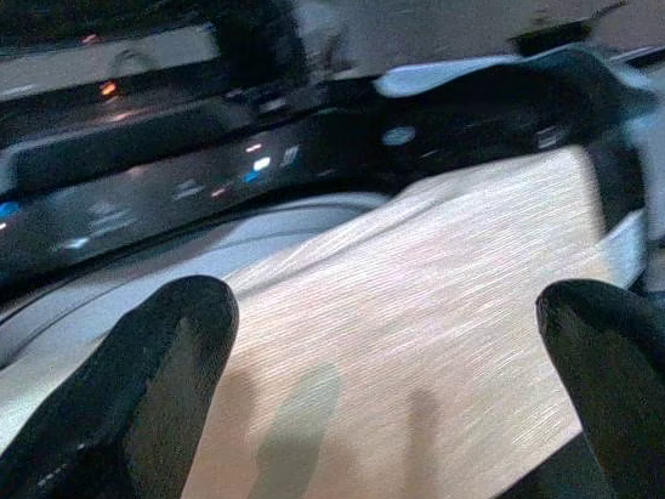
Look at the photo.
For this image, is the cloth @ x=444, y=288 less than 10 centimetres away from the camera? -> no
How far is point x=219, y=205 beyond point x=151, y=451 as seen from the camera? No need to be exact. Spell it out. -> fifty-five centimetres
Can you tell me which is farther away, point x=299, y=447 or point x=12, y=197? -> point x=12, y=197
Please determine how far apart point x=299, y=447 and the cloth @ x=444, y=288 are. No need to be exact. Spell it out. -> nine centimetres
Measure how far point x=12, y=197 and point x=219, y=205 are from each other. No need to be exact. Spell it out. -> twenty-two centimetres
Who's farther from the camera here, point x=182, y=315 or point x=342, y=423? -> point x=342, y=423
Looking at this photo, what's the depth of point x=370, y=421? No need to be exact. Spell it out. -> nineteen centimetres
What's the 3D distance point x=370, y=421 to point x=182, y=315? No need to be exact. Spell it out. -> thirteen centimetres
